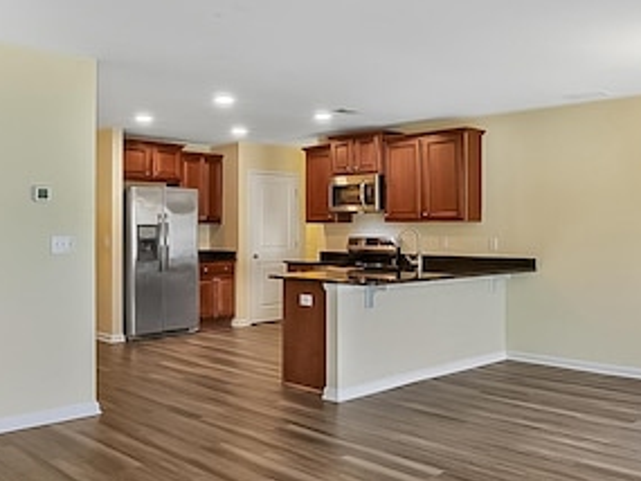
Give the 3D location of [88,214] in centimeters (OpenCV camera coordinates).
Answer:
(-158, -18, 474)

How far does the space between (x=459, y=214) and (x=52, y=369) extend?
4036 millimetres

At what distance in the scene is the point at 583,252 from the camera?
20.0 ft

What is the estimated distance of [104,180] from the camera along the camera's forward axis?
7.74m

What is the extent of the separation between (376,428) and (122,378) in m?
2.51

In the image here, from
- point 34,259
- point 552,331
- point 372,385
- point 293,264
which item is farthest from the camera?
point 293,264

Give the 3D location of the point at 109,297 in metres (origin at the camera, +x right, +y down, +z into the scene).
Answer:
(-2.38, 0.64, 7.81)

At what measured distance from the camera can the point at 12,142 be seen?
4.41 m

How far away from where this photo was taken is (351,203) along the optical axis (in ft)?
25.3

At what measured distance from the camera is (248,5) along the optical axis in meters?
3.48

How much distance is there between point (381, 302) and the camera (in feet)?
17.9

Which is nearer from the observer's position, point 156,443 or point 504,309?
point 156,443

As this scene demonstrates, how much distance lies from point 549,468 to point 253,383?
272cm

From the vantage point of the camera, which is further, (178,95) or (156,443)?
(178,95)

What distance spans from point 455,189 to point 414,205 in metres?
0.53

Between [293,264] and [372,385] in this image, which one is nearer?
[372,385]

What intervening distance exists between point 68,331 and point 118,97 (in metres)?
2.28

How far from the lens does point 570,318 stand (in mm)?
6191

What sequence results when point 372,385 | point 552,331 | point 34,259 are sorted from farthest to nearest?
point 552,331 > point 372,385 > point 34,259

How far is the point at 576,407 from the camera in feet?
15.9

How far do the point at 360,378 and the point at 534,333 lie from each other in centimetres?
209

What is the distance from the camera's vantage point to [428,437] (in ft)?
13.8

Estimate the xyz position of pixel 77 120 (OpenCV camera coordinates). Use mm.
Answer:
(-1646, -824, 4673)
